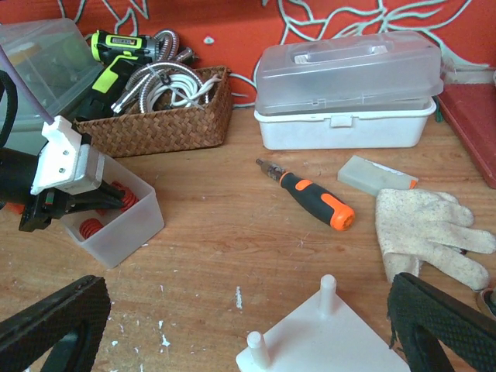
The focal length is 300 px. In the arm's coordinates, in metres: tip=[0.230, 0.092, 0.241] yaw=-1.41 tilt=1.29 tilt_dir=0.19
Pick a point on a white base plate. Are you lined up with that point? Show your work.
White base plate: at (334, 345)
Going straight down, the gripper lands: below the image
Error right in the image ≈ 0.052 m
Error up in the image ≈ 0.055 m
Image right, in the arm's axes = (cos(yaw), sin(yaw)) = (cos(-1.41), sin(-1.41)) = (0.160, -0.987)
Image up, in the arm's axes = (-sin(yaw), cos(yaw)) = (0.987, 0.160)
Move = error right × image right + error up × image up = 0.052 × (0.160, -0.987) + 0.055 × (0.987, 0.160) = (0.063, -0.043) m
Goal = tip + move = (0.230, 0.092) + (0.063, -0.043) = (0.293, 0.049) m
Length of the move = √(0.063² + (-0.043)²) = 0.076 m
Lined up (within 0.02 m)? 0.076 ≥ 0.02, so no
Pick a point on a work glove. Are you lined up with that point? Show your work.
Work glove: at (430, 229)
Going straight down, the gripper lands: below the image
Error right in the image ≈ 0.184 m
Error up in the image ≈ 0.173 m
Image right, in the arm's axes = (cos(yaw), sin(yaw)) = (cos(-1.41), sin(-1.41)) = (0.160, -0.987)
Image up, in the arm's axes = (-sin(yaw), cos(yaw)) = (0.987, 0.160)
Move = error right × image right + error up × image up = 0.184 × (0.160, -0.987) + 0.173 × (0.987, 0.160) = (0.200, -0.154) m
Goal = tip + move = (0.230, 0.092) + (0.200, -0.154) = (0.430, -0.062) m
Length of the move = √(0.200² + (-0.154)²) = 0.252 m
Lined up (within 0.02 m)? 0.252 ≥ 0.02, so no
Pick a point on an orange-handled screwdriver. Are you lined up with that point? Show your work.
Orange-handled screwdriver: at (313, 193)
Going straight down, the gripper lands: below the image
Error right in the image ≈ 0.059 m
Error up in the image ≈ 0.234 m
Image right, in the arm's axes = (cos(yaw), sin(yaw)) = (cos(-1.41), sin(-1.41)) = (0.160, -0.987)
Image up, in the arm's axes = (-sin(yaw), cos(yaw)) = (0.987, 0.160)
Move = error right × image right + error up × image up = 0.059 × (0.160, -0.987) + 0.234 × (0.987, 0.160) = (0.240, -0.021) m
Goal = tip + move = (0.230, 0.092) + (0.240, -0.021) = (0.470, 0.071) m
Length of the move = √(0.240² + (-0.021)²) = 0.241 m
Lined up (within 0.02 m)? 0.241 ≥ 0.02, so no
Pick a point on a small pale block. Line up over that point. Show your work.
Small pale block: at (376, 174)
Going straight down, the gripper lands: below the image
Error right in the image ≈ 0.153 m
Error up in the image ≈ 0.274 m
Image right, in the arm's axes = (cos(yaw), sin(yaw)) = (cos(-1.41), sin(-1.41)) = (0.160, -0.987)
Image up, in the arm's axes = (-sin(yaw), cos(yaw)) = (0.987, 0.160)
Move = error right × image right + error up × image up = 0.153 × (0.160, -0.987) + 0.274 × (0.987, 0.160) = (0.295, -0.107) m
Goal = tip + move = (0.230, 0.092) + (0.295, -0.107) = (0.525, -0.015) m
Length of the move = √(0.295² + (-0.107)²) = 0.314 m
Lined up before moving (within 0.02 m)? 0.314 ≥ 0.02, so no
